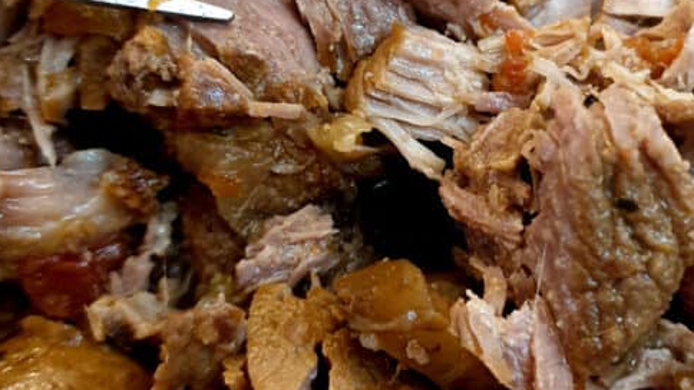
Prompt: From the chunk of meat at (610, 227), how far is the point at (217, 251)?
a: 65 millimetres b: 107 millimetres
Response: a

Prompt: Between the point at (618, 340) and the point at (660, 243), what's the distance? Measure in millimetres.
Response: 15 millimetres

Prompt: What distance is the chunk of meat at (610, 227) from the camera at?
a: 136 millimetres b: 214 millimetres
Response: b

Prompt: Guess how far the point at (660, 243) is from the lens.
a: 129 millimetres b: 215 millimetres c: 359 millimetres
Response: b

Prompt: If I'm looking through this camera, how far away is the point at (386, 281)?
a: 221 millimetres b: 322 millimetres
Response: a

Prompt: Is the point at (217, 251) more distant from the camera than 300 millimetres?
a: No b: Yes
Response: a

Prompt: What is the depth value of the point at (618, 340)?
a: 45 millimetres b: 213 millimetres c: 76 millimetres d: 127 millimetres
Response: b

